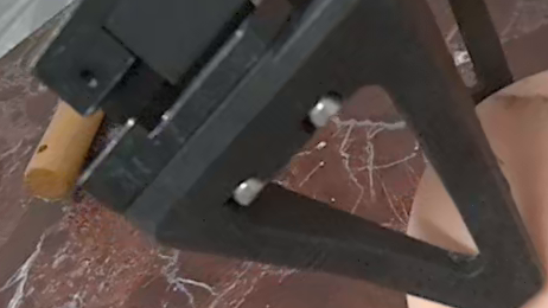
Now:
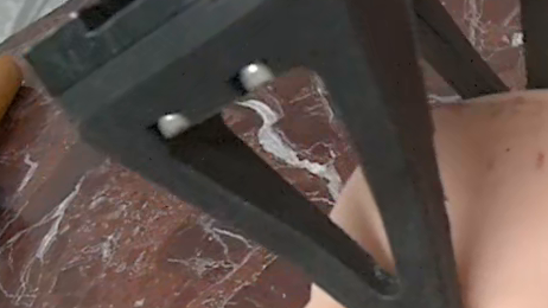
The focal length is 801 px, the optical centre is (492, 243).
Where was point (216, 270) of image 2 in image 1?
out of view
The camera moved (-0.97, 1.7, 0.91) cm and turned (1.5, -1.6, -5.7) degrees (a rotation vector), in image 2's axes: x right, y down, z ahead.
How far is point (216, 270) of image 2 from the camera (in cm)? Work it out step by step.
Same point in image 1: out of view, so can't triangulate
Depth ≈ 34.1 cm
